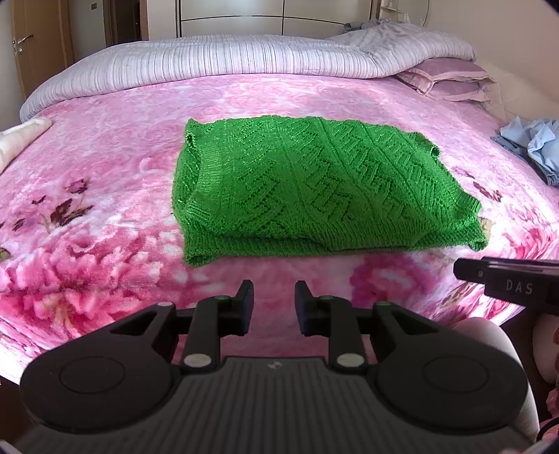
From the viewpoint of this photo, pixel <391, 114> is 55.5 cm away.
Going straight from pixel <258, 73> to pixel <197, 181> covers 64.9 cm.
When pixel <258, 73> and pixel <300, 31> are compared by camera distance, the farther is pixel <300, 31>.
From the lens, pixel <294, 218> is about 22.2 cm away.
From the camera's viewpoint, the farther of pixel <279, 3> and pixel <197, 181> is pixel <279, 3>.
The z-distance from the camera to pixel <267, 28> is 163.6 cm.
